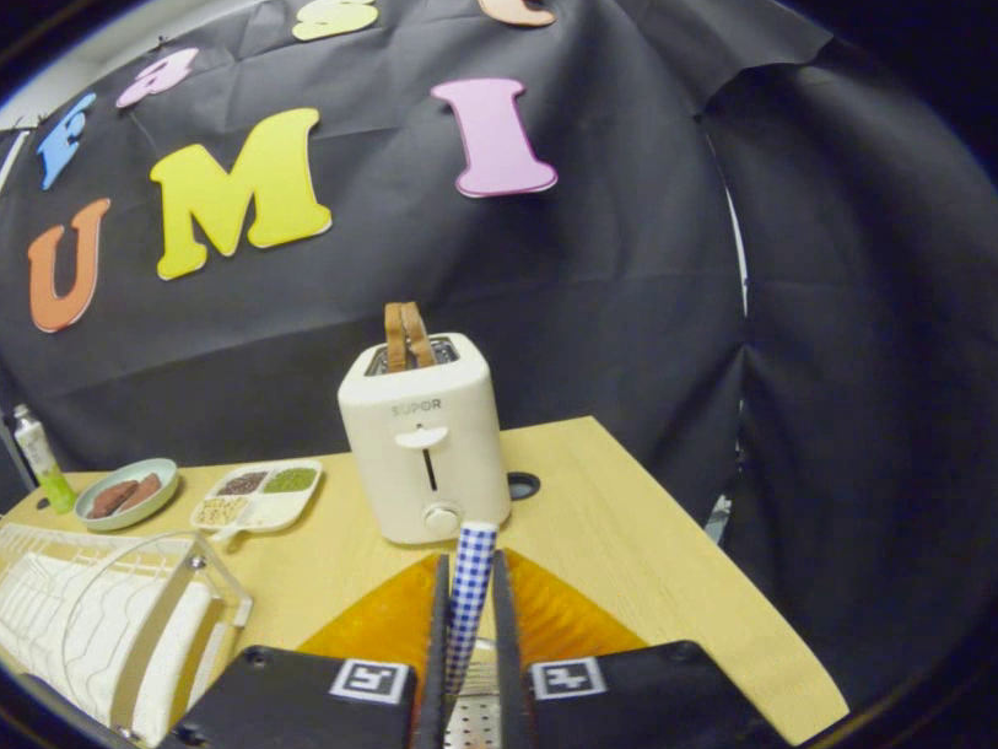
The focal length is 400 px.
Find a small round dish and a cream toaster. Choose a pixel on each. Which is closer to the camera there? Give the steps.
Small round dish: pixel (157, 465), depth ≈ 52.1 cm
Cream toaster: pixel (419, 413), depth ≈ 28.7 cm
Depths: 28.7 < 52.1
Answer: cream toaster
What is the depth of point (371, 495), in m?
0.318
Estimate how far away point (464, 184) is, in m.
0.532
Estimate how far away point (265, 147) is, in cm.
47.4
